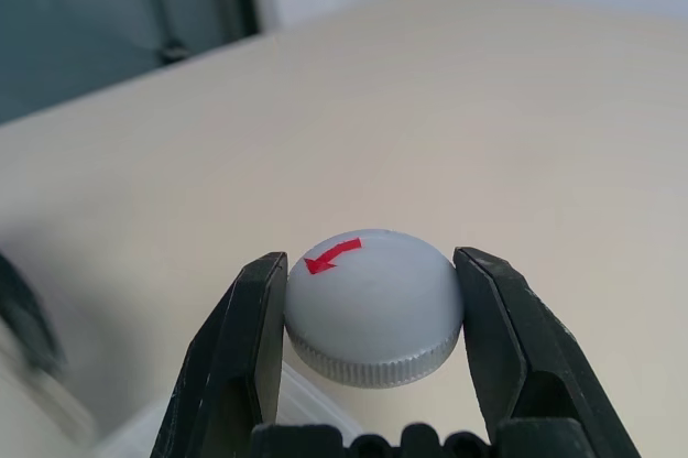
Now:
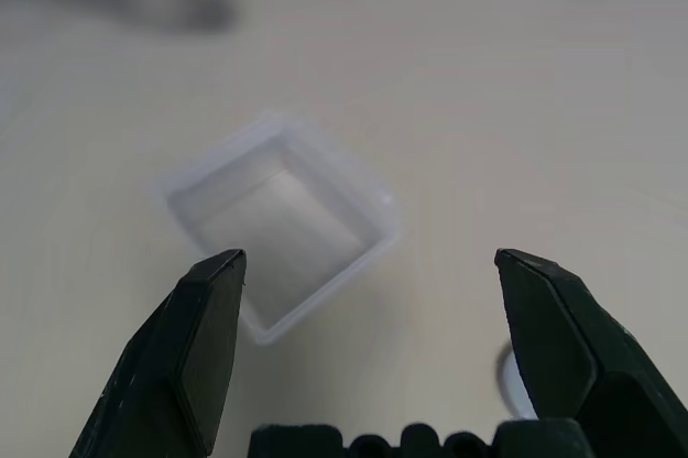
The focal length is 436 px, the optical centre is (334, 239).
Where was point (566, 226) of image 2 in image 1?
hidden
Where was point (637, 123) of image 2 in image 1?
[600, 260]
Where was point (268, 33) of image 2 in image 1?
[235, 226]
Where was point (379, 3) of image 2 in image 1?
[336, 180]
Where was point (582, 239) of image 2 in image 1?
hidden
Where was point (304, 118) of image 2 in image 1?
hidden
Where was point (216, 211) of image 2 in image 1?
hidden
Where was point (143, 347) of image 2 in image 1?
on the gripper
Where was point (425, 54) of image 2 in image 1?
[384, 223]
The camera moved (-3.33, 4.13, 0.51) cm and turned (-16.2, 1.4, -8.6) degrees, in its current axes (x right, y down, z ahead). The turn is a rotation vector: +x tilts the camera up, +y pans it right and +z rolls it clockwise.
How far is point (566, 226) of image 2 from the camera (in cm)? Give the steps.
Same point in image 1: hidden, so can't triangulate
Depth ≈ 27.7 cm
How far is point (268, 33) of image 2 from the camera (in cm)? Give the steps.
Same point in image 1: (235, 226)
Lens distortion: small
Without the rotation = (235, 226) rotated by (16.2, -1.4, 8.6) degrees = (231, 81)
Shift in y = 81 - 33 = 48 px
Pixels from centre = 81 - 239 = -158 px
Depth = (focal length × move down - pixels from centre × move ahead) / shift = (436 × 4.13 - (-158) × 0.51) / 48 = (1800.68 - (-80.58)) / 48 = 1881.26 / 48 = 39.2 cm
